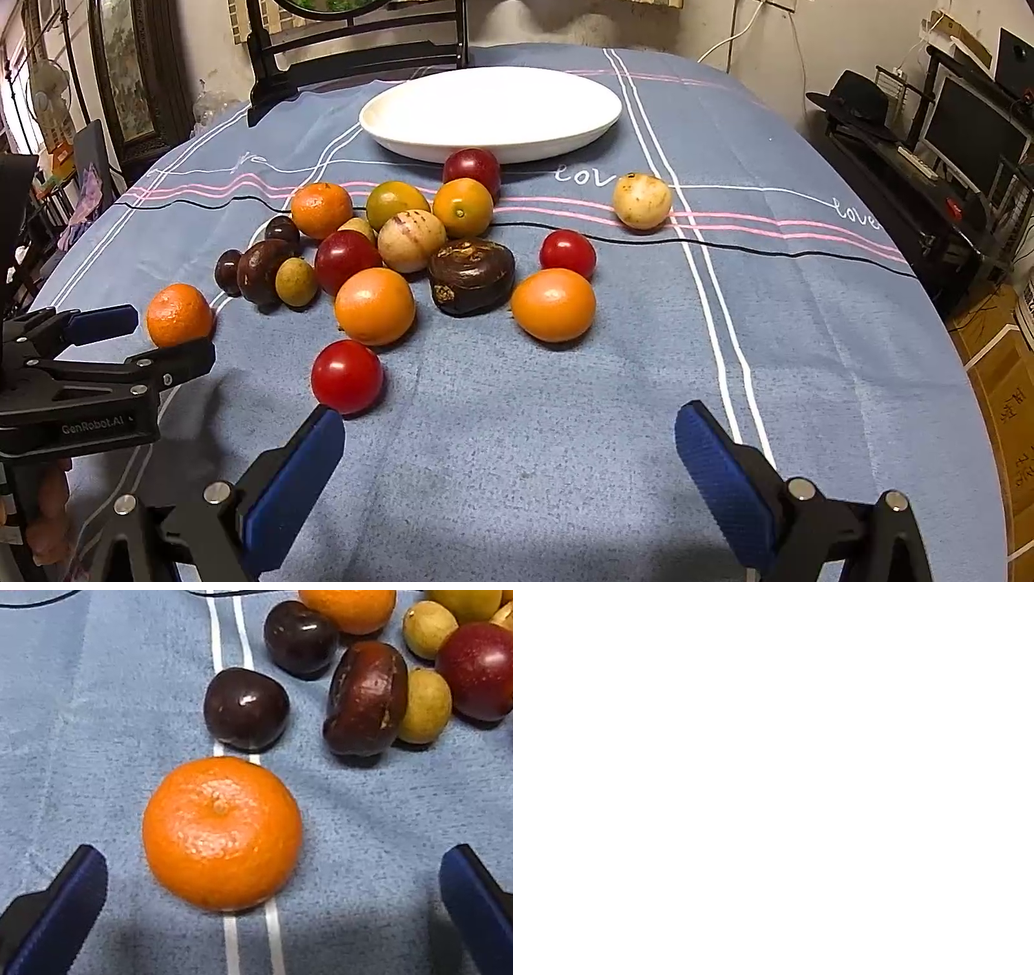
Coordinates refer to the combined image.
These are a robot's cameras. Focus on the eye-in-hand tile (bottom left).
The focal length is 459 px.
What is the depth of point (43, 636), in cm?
20.8
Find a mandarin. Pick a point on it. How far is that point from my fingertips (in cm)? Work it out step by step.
Where the fingertips would meet: at (270, 842), depth ≈ 13.1 cm
Mandarin: at (222, 833), depth ≈ 11.4 cm
Forward = object depth − fingertip depth = 11.4 − 13.1 = -1.7 cm
Right of the fingertips ≈ -1.2 cm
Down from the fingertips ≈ -0.7 cm
Straight-line distance = √(forward² + right² + down²) = √((-1.7)² + (-1.2)² + (-0.7)²) = 2.2 cm
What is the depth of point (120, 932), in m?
0.127
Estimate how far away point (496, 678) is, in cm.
15.5
